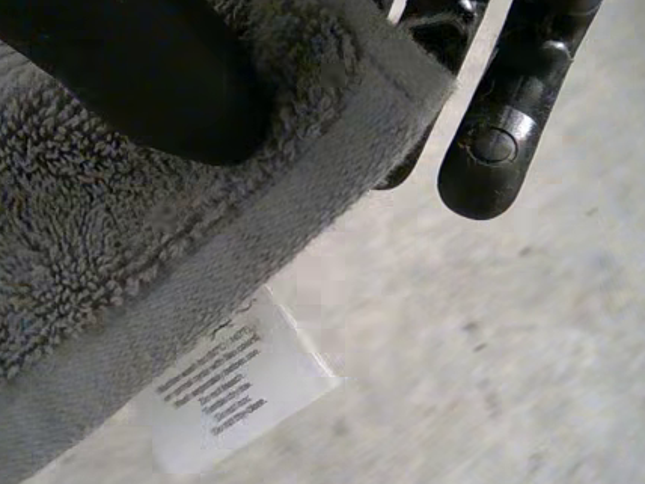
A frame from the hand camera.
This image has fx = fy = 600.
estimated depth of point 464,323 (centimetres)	65.0
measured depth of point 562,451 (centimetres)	65.0
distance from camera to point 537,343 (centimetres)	68.3
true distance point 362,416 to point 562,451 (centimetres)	23.4
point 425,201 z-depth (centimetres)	67.7
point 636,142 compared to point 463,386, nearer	point 463,386
